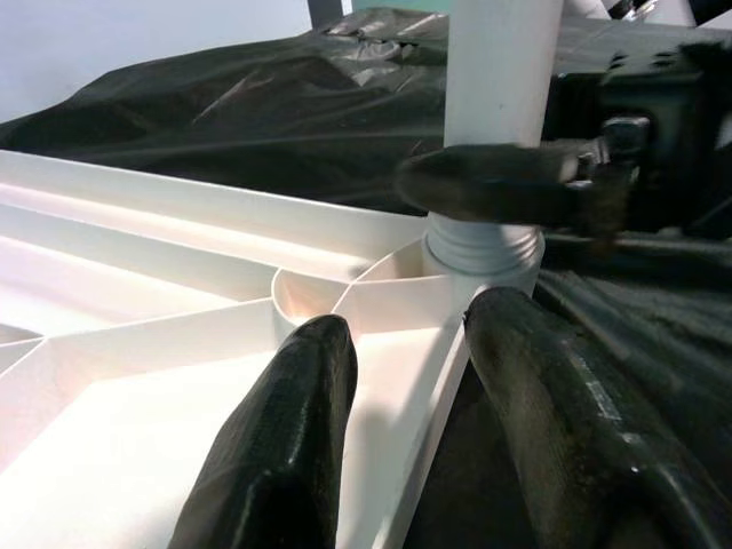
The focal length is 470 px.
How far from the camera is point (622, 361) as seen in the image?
184 millimetres

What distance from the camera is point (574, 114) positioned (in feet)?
0.570

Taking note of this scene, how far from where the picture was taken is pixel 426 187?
160mm

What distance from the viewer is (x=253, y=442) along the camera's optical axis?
0.060 meters

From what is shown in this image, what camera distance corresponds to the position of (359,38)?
0.523 m

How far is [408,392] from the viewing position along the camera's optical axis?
0.168m

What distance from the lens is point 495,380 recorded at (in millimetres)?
84

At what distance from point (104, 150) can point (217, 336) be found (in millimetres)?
268

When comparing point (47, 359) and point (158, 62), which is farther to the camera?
point (158, 62)

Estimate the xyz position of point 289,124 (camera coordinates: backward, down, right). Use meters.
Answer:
(-0.367, -0.117, -0.066)

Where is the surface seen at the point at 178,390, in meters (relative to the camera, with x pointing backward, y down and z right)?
(-0.175, 0.044, -0.073)

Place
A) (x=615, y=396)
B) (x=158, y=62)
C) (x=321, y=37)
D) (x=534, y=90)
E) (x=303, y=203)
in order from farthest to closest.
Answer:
1. (x=321, y=37)
2. (x=158, y=62)
3. (x=303, y=203)
4. (x=534, y=90)
5. (x=615, y=396)

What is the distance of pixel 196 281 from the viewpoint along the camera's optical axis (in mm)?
231

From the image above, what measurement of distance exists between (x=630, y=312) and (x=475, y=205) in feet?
0.341

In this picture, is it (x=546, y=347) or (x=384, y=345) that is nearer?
(x=546, y=347)

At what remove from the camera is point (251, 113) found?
38.6cm

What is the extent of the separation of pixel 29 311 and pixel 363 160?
8.17 inches

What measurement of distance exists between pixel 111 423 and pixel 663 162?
0.215m

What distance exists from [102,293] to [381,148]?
7.58 inches

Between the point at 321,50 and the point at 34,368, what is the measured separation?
1.429ft

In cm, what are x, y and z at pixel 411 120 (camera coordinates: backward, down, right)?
(-34.8, -11.4, 2.8)

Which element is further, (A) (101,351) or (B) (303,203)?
(B) (303,203)

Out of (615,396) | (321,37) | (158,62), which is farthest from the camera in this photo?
(321,37)
